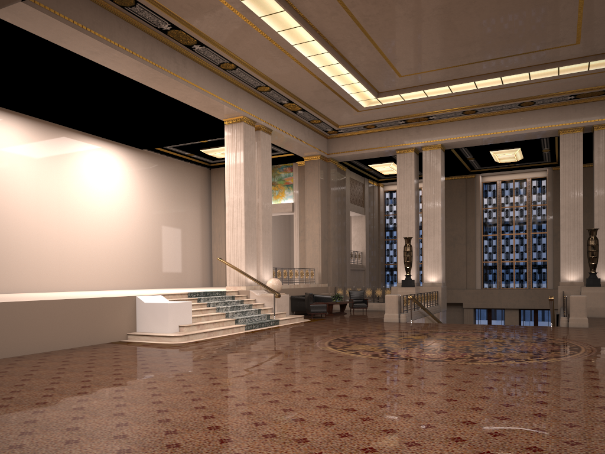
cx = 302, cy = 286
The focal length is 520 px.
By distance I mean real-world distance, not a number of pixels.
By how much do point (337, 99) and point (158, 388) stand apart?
45.2 ft

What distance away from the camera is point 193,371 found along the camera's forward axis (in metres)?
7.46

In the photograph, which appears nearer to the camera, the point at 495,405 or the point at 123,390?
the point at 495,405

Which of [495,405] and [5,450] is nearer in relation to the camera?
[5,450]

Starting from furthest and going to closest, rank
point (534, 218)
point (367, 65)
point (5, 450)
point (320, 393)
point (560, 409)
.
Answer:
point (534, 218)
point (367, 65)
point (320, 393)
point (560, 409)
point (5, 450)

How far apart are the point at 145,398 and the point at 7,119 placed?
13122mm

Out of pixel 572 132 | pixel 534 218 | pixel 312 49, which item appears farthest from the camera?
pixel 534 218

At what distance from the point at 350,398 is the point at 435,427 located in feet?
4.28

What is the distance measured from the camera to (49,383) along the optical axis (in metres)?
6.72

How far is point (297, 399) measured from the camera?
5674 millimetres

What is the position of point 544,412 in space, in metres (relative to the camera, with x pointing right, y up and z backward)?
(2.32, -1.21, -5.00)

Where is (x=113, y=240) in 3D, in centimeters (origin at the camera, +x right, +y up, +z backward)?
(-682, 167, -1876)

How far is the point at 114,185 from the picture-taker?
18843 millimetres

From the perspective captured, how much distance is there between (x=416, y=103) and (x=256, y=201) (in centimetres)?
654

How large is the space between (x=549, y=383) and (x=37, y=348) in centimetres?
850

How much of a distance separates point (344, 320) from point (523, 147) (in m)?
11.2

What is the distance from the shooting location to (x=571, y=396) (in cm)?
564

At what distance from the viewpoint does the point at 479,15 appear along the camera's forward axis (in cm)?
1220

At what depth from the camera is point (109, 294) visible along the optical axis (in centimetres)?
1353

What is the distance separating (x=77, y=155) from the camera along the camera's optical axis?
17.4m

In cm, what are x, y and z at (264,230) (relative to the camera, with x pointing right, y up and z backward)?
(-126, 186, -1728)

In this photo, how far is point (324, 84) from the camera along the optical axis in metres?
16.1

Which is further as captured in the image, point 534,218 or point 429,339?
point 534,218
